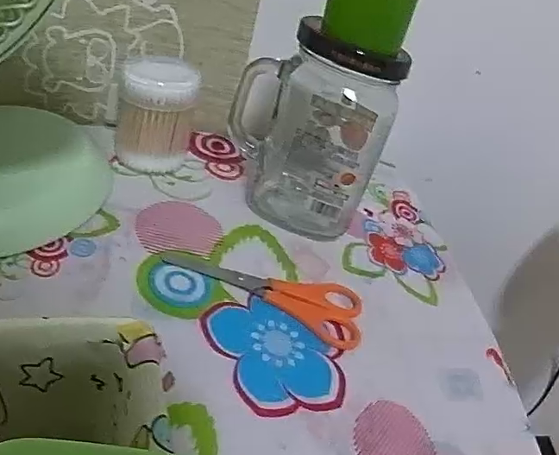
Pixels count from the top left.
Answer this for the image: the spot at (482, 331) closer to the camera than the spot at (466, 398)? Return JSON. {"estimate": false}
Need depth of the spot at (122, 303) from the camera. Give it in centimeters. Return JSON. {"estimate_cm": 28.2}
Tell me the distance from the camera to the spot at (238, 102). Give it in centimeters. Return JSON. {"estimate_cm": 36.9}
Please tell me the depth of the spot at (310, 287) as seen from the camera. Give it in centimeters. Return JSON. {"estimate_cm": 34.0}
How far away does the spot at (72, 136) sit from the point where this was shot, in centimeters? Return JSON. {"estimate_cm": 36.5}
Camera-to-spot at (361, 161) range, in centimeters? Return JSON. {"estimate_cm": 34.4}
